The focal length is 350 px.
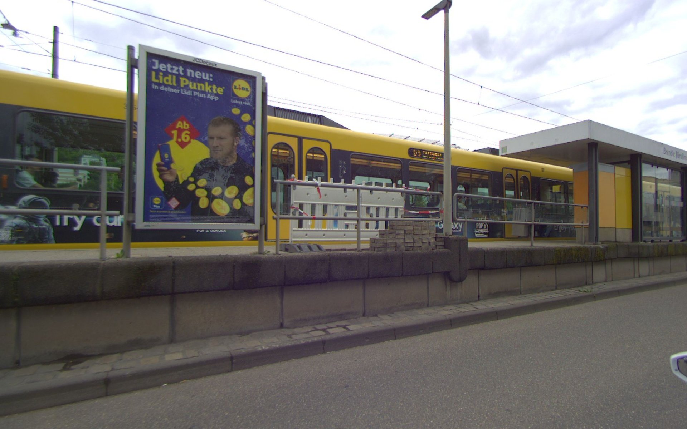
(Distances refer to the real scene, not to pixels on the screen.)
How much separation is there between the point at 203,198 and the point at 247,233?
103 inches

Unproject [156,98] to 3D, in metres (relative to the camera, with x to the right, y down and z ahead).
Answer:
(-2.02, -1.22, 3.76)

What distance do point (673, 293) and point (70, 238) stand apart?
37.4 ft

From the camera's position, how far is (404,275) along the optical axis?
531 centimetres

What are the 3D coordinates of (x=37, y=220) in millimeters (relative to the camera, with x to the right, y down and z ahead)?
(-4409, 46, 5032)

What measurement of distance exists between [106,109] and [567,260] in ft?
30.1

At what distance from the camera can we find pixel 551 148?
369 inches

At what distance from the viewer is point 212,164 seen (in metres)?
4.00

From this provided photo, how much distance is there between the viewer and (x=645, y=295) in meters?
7.23

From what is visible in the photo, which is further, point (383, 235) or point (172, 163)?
point (383, 235)

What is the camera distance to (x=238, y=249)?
440 cm

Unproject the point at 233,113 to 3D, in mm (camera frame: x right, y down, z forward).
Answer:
(-1324, -1178, 4146)

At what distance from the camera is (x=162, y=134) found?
3.76 meters

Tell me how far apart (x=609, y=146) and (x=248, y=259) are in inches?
384

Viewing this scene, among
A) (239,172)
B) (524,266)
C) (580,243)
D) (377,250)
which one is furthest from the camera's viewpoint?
(580,243)

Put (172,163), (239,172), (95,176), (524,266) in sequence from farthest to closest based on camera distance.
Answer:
(524,266)
(239,172)
(172,163)
(95,176)

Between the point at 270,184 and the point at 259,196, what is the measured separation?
0.19 metres

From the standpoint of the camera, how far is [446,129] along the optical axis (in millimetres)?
5959

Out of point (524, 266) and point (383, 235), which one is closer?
point (383, 235)

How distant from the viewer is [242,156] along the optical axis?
4.20 metres

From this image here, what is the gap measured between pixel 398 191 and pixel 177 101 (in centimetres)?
362

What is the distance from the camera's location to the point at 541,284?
23.6ft

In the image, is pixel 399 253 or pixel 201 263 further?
pixel 399 253
